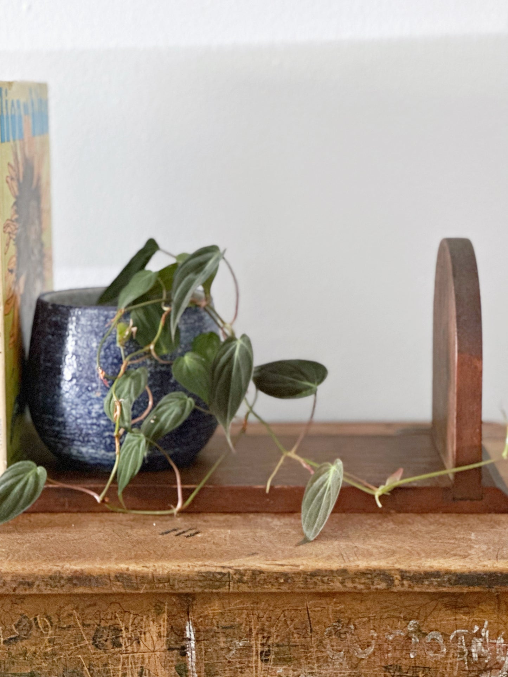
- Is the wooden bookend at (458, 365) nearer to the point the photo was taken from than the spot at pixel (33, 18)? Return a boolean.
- true
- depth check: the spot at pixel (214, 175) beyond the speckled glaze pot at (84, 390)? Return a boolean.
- true
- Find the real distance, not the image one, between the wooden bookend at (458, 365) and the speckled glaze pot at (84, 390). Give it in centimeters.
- 22.1 cm
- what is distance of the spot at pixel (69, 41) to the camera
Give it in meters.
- 0.839 m
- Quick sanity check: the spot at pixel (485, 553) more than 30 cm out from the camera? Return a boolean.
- true
